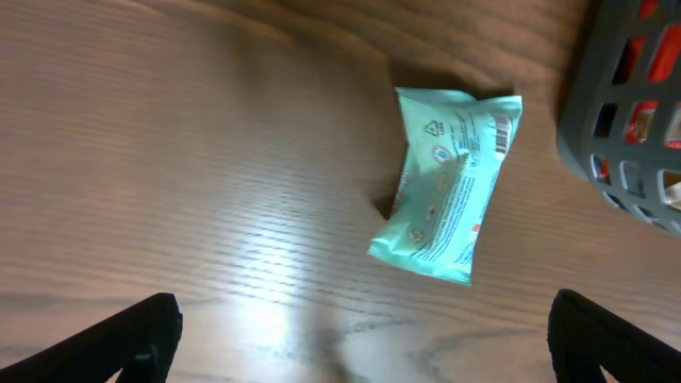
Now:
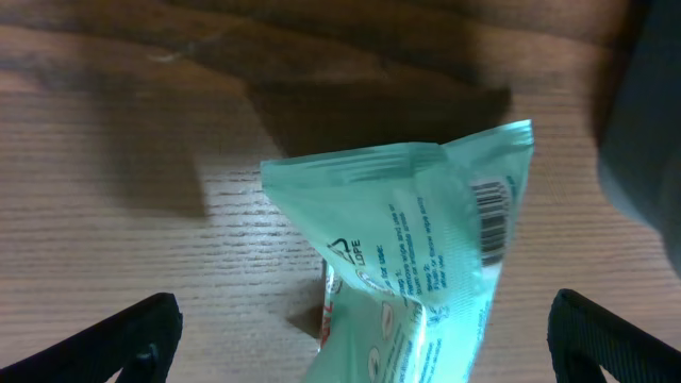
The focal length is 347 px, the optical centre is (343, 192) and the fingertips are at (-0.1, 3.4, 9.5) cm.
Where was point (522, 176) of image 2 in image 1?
[515, 121]
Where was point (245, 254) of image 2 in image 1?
[359, 153]
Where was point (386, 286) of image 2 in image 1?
[451, 149]
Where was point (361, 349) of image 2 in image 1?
[421, 206]
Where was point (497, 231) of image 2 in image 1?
[503, 137]
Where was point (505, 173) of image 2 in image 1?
[509, 116]
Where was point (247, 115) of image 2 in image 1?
[384, 73]
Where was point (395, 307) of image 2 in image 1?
[448, 168]
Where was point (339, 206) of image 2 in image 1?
[435, 110]
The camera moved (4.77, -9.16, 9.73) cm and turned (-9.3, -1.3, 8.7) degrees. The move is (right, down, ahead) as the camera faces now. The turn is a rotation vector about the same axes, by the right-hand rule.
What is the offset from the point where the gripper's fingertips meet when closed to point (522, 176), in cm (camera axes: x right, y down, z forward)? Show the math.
Match in image 1: (515, 121)
Lens distortion: small
Without the rotation = (515, 121) rotated by (9.3, 1.3, -8.7) degrees = (517, 31)
Parallax in y = 31 - 176 = -145 px
Pixels from centre = 31 - 192 = -161 px
Depth = (focal length · move down - pixels from centre · move ahead) / parallax = (347 · (-9.16) - (-161) · 9.73) / (-145) = (-3178.52 - (-1566.53)) / (-145) = -1611.99 / (-145) = 11.1 cm
Right of the camera = (x - centre x) · depth / focal length = (522 - 343) · 11.1 / 347 = 5.7 cm
Down from the camera = (y - centre y) · depth / focal length = (176 - 192) · 11.1 / 347 = -0.5 cm
From the fingertips = (right, down, depth) - fingertips = (5.7, -0.5, 11.1) - (-0.1, 3.4, 9.5) = (5.8, -3.9, 1.6) cm
Between the fingers? no
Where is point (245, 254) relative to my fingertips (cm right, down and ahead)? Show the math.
Match in image 1: (359, 153)
Lens distortion: small
Without the rotation = (359, 153) rotated by (9.3, 1.3, -8.7) degrees = (357, 92)
Parallax in y = 92 - 254 = -162 px
Pixels from centre = 92 - 192 = -100 px
Depth = (focal length · move down - pixels from centre · move ahead) / parallax = (347 · (-9.16) - (-100) · 9.73) / (-162) = (-3178.52 - (-973)) / (-162) = -2205.52 / (-162) = 13.6 cm
Right of the camera = (x - centre x) · depth / focal length = (245 - 343) · 13.6 / 347 = -3.8 cm
Down from the camera = (y - centre y) · depth / focal length = (254 - 192) · 13.6 / 347 = 2.4 cm
From the fingertips = (right, down, depth) - fingertips = (-3.8, 2.4, 13.6) - (-0.1, 3.4, 9.5) = (-3.7, -1.0, 4.1) cm
Between the fingers? no
